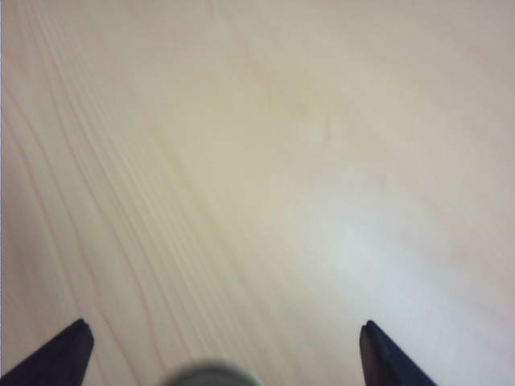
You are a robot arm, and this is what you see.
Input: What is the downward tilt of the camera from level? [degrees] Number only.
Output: 56
